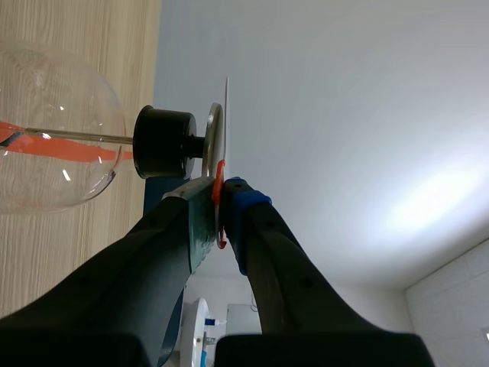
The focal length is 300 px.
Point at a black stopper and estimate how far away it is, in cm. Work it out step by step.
Position in the image: (166, 145)
Opposite edges: (168, 111), (168, 177)
Apparent size = 177 - 111 = 66 px
Real size: about 3.4 cm
Distance = focal length * real size / apparent size = 300 * 3.4 / 66 = 15.5 cm
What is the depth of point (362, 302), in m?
2.729
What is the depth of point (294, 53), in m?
1.028
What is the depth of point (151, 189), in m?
0.606
